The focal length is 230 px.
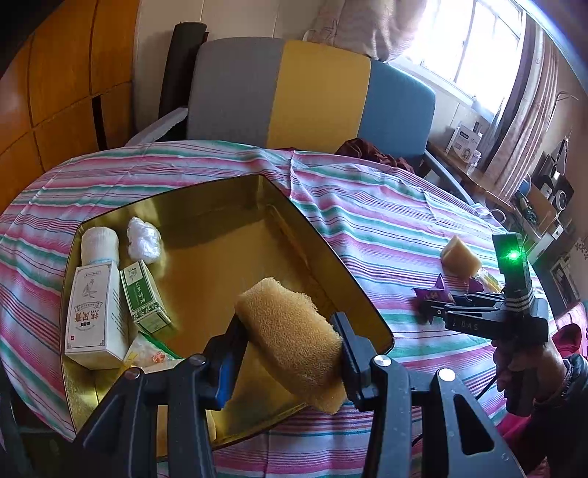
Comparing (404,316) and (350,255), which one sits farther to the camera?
(350,255)

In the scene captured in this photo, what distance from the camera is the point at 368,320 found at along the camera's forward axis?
191mm

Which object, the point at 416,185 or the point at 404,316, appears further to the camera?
the point at 416,185

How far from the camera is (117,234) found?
0.779ft

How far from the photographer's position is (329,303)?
0.793 ft

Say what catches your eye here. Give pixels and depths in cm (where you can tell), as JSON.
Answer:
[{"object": "white roll", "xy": [100, 244], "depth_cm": 19.5}, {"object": "white carton", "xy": [93, 312]}, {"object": "box", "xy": [319, 242], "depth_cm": 23.2}, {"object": "cotton wad", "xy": [143, 243], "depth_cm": 22.4}, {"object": "green carton", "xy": [145, 296], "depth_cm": 18.1}, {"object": "sponge", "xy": [292, 339], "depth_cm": 9.3}]

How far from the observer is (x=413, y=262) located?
1.058 ft

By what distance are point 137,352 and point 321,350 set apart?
0.160 m

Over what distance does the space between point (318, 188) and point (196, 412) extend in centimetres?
40.8

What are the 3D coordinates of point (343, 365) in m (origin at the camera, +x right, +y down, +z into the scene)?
(0.023, 0.045, 0.085)

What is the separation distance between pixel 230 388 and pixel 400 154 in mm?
1123

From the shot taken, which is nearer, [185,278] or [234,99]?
[185,278]

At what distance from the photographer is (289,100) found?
0.769 meters

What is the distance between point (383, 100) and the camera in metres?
0.751

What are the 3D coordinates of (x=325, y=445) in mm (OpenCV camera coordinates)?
(32, 167, 146)

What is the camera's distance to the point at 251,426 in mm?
151

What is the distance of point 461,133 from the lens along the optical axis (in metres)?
0.854

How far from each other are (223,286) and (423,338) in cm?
24.9
